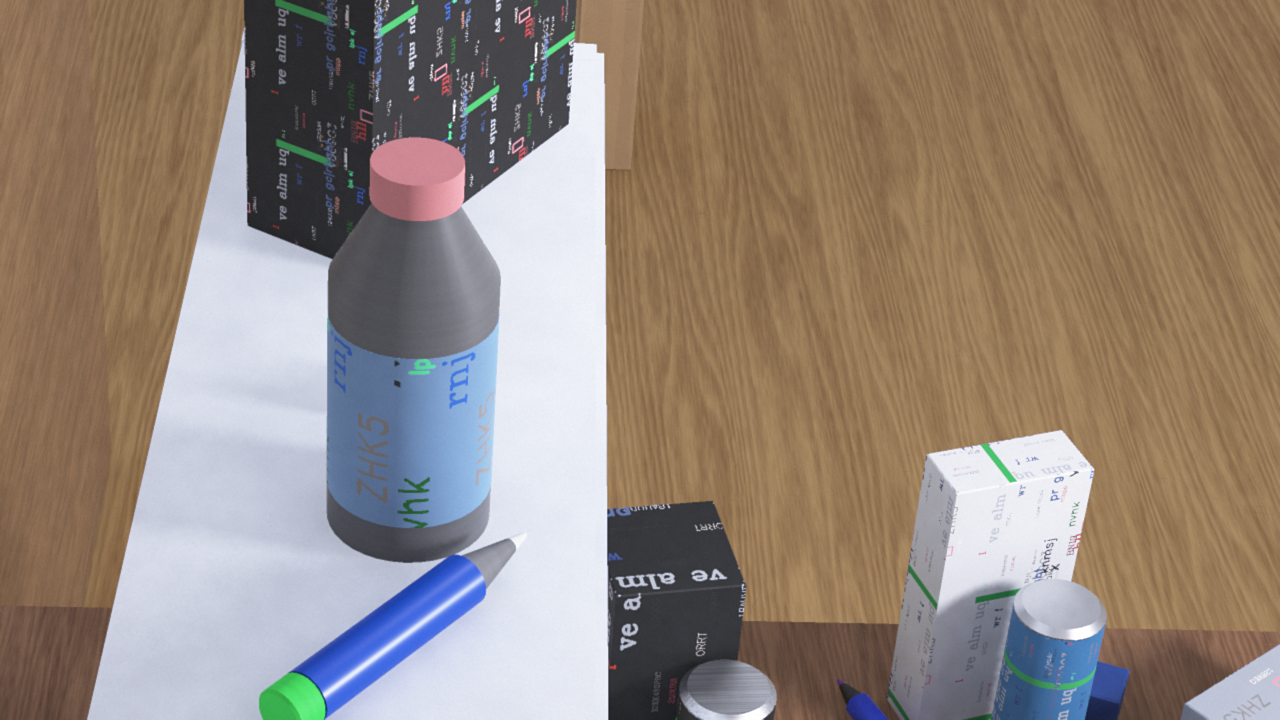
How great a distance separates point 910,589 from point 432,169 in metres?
0.807

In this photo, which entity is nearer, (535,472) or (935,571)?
(535,472)

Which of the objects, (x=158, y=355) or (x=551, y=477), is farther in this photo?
(x=158, y=355)

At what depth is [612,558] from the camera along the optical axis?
1463 millimetres

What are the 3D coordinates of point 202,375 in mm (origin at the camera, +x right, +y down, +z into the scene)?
(-161, 6, 988)

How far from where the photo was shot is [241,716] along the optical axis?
2.754 feet

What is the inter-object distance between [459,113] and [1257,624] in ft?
6.735

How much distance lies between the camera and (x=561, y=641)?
880mm

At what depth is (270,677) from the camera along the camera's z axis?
0.855 meters

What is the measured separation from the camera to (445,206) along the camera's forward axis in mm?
847

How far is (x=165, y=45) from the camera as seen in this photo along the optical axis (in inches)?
151.55

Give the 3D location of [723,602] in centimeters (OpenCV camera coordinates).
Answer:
(4.5, 13.1, 145.6)

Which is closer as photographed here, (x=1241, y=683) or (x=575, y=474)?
(x=575, y=474)

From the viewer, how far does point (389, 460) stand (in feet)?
2.898

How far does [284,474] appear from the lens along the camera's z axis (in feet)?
3.093

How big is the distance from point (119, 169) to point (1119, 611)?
146.2 cm

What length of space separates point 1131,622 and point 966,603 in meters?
1.408
